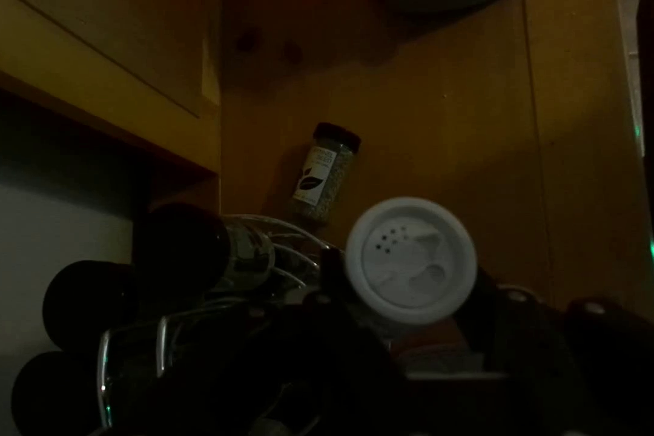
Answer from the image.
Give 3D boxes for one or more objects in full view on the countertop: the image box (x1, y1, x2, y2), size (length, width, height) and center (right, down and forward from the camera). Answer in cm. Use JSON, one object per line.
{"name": "dark round object", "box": [313, 122, 361, 154], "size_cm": [4.1, 1.5, 3.9], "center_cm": [1.2, -7.3, 42.2]}

